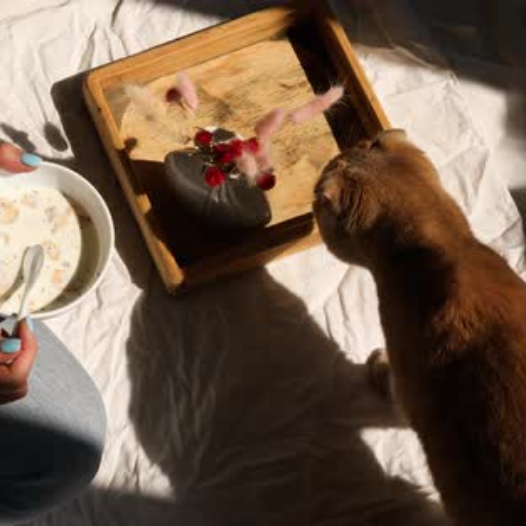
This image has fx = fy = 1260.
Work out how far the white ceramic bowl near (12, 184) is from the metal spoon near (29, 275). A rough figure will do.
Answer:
Roughly 9 cm.
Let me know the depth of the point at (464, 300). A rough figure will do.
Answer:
Roughly 113 cm.
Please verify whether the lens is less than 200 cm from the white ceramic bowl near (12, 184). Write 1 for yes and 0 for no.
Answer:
1
